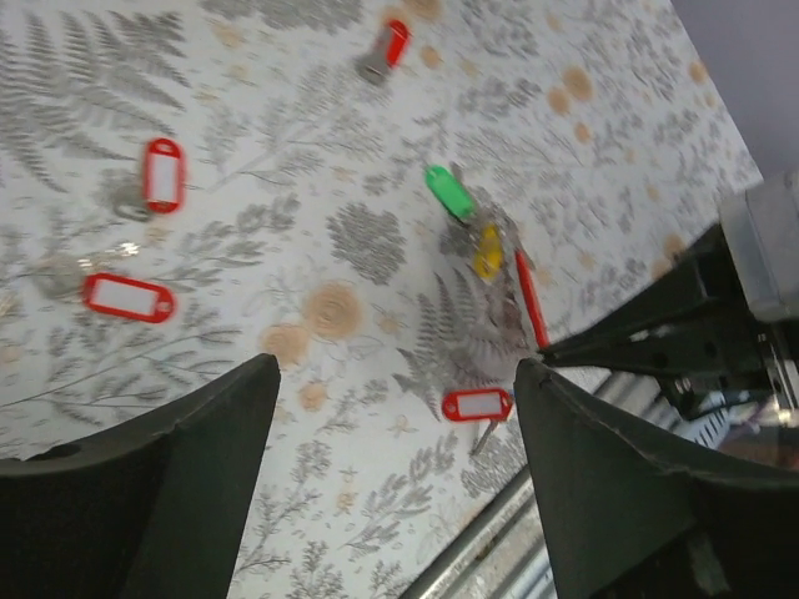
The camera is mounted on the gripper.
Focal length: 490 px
- Someone sharing the camera's viewpoint is told to glance toward the red tag located at (x=165, y=161). With 12 o'clock straight ahead, should they glance nearer 9 o'clock or 3 o'clock?
= 9 o'clock
- Suppose the picture is drawn on a screen starting at its top row. Which shows up first, the red-tagged key located at (x=109, y=293) or the red tag located at (x=165, y=161)?
= the red tag
